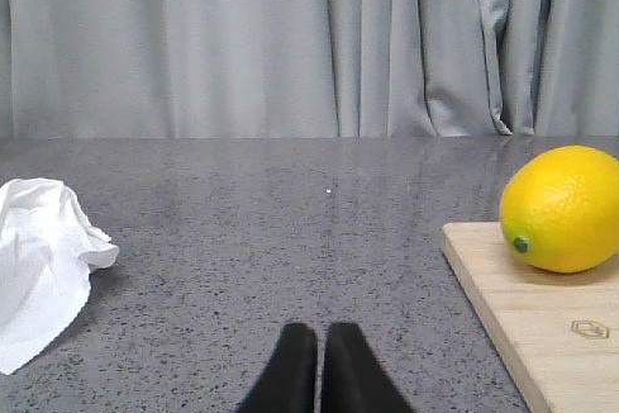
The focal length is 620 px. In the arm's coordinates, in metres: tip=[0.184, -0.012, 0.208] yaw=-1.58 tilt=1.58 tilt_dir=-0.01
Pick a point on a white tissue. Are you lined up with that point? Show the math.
White tissue: pixel (27, 259)
Going straight down, the gripper lands: below the picture
Offset right in the picture ≈ -0.163 m
Offset up in the picture ≈ 0.225 m
Picture right, in the arm's axes = (cos(yaw), sin(yaw)) = (cos(-1.58), sin(-1.58)) = (-0.009, -1.000)
Picture up, in the arm's axes = (-sin(yaw), cos(yaw)) = (1.000, -0.009)
Move = offset right · picture right + offset up · picture up = -0.163 · (-0.009, -1.000) + 0.225 · (1.000, -0.009) = (0.226, 0.161) m
New position = tip + move = (0.184, -0.012) + (0.226, 0.161) = (0.410, 0.149) m
Distance to move = √(0.226² + 0.161²) = 0.277 m
Lined up (within 0.02 m)? 0.277 ≥ 0.02, so no
